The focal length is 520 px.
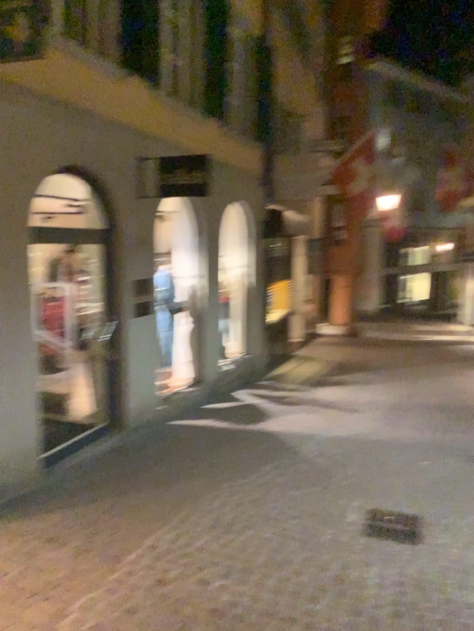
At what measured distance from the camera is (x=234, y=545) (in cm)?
336

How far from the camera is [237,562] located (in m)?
3.14

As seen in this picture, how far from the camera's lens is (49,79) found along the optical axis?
4.06 meters

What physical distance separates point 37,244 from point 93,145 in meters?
1.12

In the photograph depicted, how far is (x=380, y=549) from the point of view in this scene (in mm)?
3371

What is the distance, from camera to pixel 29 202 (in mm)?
3998

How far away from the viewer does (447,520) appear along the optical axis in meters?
3.84

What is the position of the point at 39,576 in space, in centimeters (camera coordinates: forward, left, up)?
(288, 108, -148)

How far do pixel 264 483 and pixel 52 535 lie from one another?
1800 mm

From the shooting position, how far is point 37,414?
4.23 metres

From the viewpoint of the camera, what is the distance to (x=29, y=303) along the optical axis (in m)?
4.03

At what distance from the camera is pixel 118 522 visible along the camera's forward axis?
360 centimetres

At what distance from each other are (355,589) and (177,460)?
7.69 feet

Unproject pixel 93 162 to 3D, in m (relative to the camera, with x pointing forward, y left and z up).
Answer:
(4.84, 1.31, 1.35)

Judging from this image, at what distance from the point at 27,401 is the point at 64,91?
247cm

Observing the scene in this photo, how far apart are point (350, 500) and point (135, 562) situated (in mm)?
1848

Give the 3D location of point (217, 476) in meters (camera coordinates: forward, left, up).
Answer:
(4.59, 0.16, -1.47)
